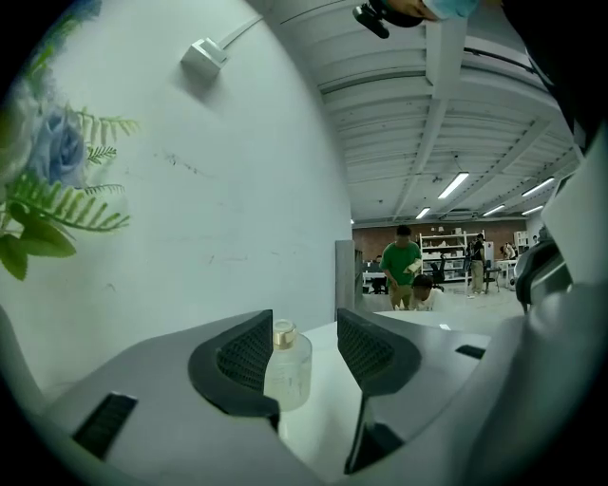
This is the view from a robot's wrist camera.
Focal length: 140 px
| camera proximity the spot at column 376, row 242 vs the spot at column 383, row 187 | the spot at column 383, row 187 |
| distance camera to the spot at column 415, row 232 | 4.86 metres |
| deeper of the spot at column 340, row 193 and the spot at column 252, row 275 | the spot at column 340, row 193 |
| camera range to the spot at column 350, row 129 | 1.72 metres |
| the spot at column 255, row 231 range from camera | 0.34 metres |
